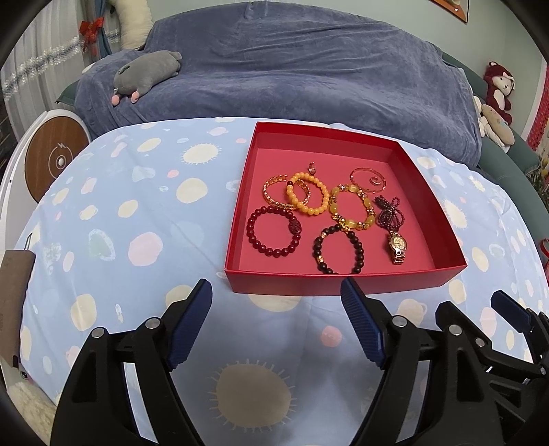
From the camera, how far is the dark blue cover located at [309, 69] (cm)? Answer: 88.6
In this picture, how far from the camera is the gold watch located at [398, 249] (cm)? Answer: 20.5
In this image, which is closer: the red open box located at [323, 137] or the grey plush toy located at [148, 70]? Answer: red open box
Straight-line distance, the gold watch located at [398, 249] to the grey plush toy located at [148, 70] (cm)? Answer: 120.9
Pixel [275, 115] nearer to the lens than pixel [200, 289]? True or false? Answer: False.
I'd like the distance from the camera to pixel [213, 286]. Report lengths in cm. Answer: 18.6
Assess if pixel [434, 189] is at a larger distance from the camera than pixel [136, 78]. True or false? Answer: False.
